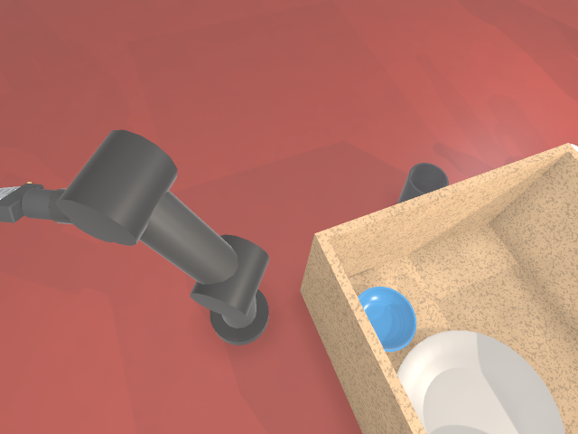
Q: What depth does the camera see the bowl seen at 389,316 at?
A: 5.6 inches
B: 11.6 inches
C: 24.2 inches
D: 2.7 inches
A: C
Q: Depth of the surface at 98,300 from the viewer?
A: 13.1 inches
B: 24.0 inches
A: B
Q: Would the surface at 464,199 be farther from the viewpoint than the surface at 108,253?
A: Yes
B: No
A: B
Q: For this image, determine the depth of the surface at 375,287.
A: 24.1 inches
B: 36.9 inches
A: A
Q: Distance, the bowl seen at 389,316 to the surface at 108,253?
A: 38.7 inches
B: 19.3 inches
A: B
Q: Give me the range from the camera to the surface at 545,168.
A: 12.5 inches
B: 38.3 inches
C: 67.0 inches
D: 21.8 inches
A: D
